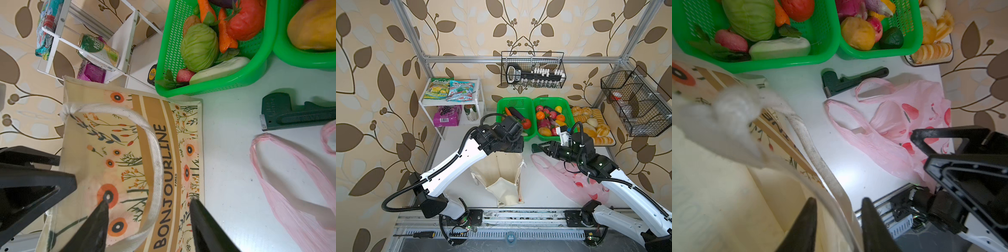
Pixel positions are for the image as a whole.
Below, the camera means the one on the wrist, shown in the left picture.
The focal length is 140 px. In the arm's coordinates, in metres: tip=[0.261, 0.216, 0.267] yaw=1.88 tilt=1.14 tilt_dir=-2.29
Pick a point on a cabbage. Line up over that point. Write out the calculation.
Cabbage: pixel (199, 47)
Where the gripper would land: (259, 199)
Error right in the image: about -0.011 m
Error up in the image: about 0.286 m
Image right, in the arm's axes = (cos(yaw), sin(yaw)) = (cos(1.88), sin(1.88)) = (-0.304, 0.953)
Image up, in the arm's axes = (-sin(yaw), cos(yaw)) = (-0.953, -0.304)
Move = error right * image right + error up * image up = -0.011 * (-0.304, 0.953) + 0.286 * (-0.953, -0.304) = (-0.269, -0.097) m
New position = tip + move = (0.261, 0.216) + (-0.269, -0.097) = (-0.008, 0.119) m
Distance to move = sqrt((-0.269)^2 + (-0.097)^2) = 0.286 m
Already lined up (within 0.02 m)? 0.286 >= 0.02, so no
